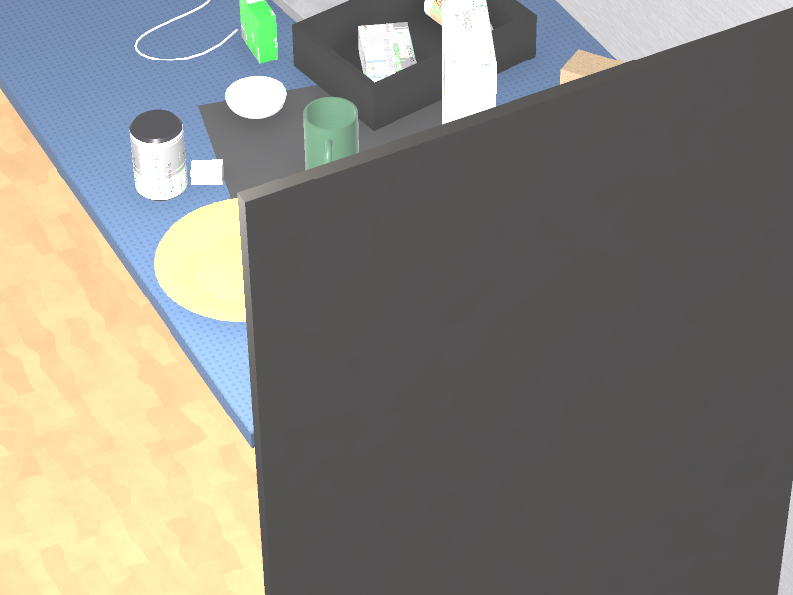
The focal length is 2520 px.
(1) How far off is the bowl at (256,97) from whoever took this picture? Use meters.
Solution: 3.68 m
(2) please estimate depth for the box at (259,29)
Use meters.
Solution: 3.71 m
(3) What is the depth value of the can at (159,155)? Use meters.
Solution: 3.45 m
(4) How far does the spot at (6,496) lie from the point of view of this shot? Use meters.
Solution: 4.31 m
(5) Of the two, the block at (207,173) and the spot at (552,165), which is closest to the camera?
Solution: the spot at (552,165)
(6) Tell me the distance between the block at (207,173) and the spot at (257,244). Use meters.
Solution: 0.64 m
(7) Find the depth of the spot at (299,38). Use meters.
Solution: 3.69 m
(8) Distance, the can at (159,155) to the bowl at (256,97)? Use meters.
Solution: 0.28 m
